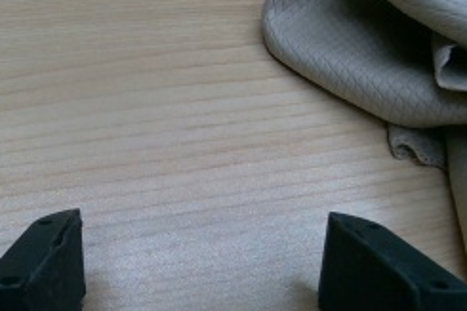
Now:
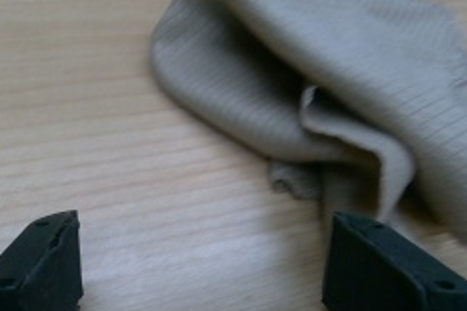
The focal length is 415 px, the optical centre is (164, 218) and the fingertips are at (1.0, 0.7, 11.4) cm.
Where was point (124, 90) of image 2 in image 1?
[232, 58]
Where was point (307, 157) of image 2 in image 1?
[438, 120]
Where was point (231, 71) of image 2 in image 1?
[348, 37]
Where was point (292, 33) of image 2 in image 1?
out of view
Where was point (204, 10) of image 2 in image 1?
out of view
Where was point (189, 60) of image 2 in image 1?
[303, 26]
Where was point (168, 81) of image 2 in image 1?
[280, 48]
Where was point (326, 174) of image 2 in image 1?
[451, 141]
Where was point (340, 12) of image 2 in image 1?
out of view
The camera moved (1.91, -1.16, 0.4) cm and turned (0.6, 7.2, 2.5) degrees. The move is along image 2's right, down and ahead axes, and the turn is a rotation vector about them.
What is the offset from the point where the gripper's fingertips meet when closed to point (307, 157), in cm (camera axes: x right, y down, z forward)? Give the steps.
Match in image 1: (438, 120)
Lens distortion: small
Corrected for the turn = (438, 120) rotated by (-0.6, -7.2, -2.5) degrees = (364, 121)
Disparity in x = 364 - 307 = 57 px
Pixels from centre = 364 - 164 = 200 px
Depth = (focal length × move right - pixels from centre × move ahead) / disparity = (415 × 1.91 - 200 × 0.4) / 57 = (792.65 - 80) / 57 = 712.65 / 57 = 12.5 cm
Right of the camera = (x - centre x) × depth / focal length = (307 - 164) × 12.5 / 415 = 4.3 cm
Down from the camera = (y - centre y) × depth / focal length = (157 - 218) × 12.5 / 415 = -1.8 cm
Offset = (right, down, depth) - fingertips = (4.3, -1.8, 12.5) - (1.0, 0.7, 11.4) = (3.3, -2.5, 1.1) cm
Is that point where the fingertips would close? no
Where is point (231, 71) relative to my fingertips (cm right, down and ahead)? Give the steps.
Match in image 1: (348, 37)
Lens distortion: small
Corrected for the turn = (348, 37) rotated by (-0.6, -7.2, -2.5) degrees = (281, 44)
Disparity in x = 281 - 231 = 50 px
Pixels from centre = 281 - 164 = 117 px
Depth = (focal length × move right - pixels from centre × move ahead) / disparity = (415 × 1.91 - 117 × 0.4) / 50 = (792.65 - 46.8) / 50 = 745.85 / 50 = 14.9 cm
Right of the camera = (x - centre x) × depth / focal length = (231 - 164) × 14.9 / 415 = 2.4 cm
Down from the camera = (y - centre y) × depth / focal length = (71 - 218) × 14.9 / 415 = -5.3 cm
Offset = (right, down, depth) - fingertips = (2.4, -5.3, 14.9) - (1.0, 0.7, 11.4) = (1.4, -6.0, 3.5) cm
Is that point where the fingertips would close? no
